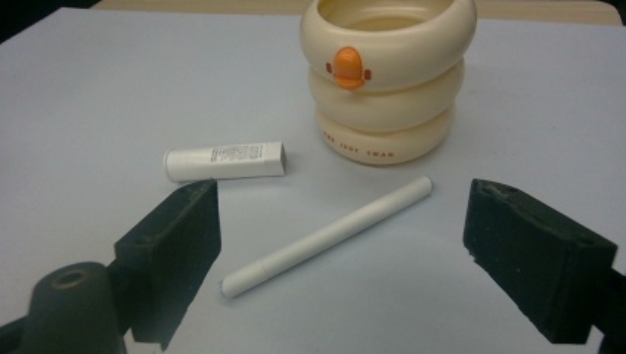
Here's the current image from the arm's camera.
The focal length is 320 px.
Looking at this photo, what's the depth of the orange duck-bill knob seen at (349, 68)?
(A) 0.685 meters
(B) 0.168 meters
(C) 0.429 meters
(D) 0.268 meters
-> B
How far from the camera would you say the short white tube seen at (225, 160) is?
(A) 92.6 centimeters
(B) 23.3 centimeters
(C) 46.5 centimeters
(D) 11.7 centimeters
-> B
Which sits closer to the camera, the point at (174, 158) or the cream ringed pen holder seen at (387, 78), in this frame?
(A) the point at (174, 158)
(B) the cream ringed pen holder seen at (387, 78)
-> B
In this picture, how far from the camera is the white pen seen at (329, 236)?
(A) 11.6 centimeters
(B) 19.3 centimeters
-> B
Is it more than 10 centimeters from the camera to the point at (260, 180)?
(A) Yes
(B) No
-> A
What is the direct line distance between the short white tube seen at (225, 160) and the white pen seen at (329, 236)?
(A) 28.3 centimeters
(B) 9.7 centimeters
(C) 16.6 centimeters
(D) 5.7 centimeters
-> B
